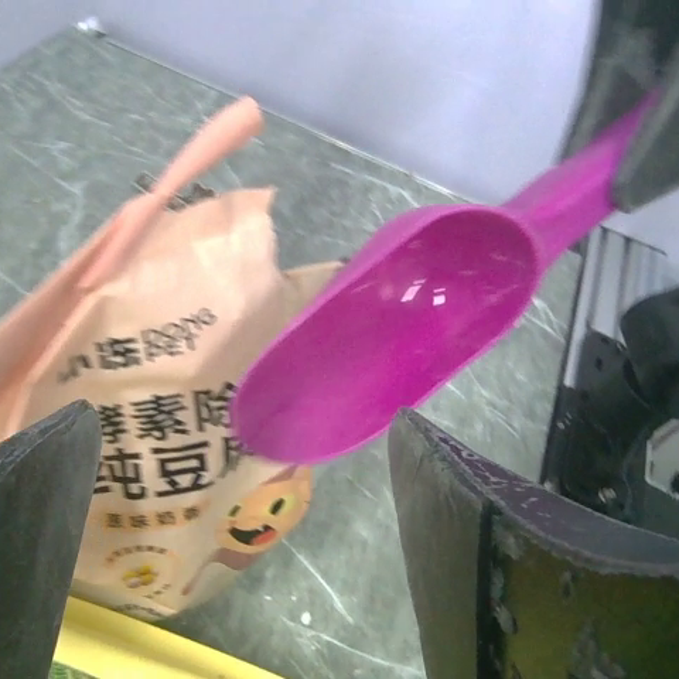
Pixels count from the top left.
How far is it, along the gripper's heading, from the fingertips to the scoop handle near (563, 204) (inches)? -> 3.4 in
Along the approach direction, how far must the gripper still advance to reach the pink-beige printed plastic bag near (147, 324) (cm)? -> 7.1 cm
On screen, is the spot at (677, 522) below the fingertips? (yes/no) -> yes
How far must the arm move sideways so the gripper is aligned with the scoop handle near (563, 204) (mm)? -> 105 mm right
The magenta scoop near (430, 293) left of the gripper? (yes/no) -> no
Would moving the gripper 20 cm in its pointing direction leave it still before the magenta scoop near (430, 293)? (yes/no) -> no
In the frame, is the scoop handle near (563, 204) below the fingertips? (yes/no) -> no
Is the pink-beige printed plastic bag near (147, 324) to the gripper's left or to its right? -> left
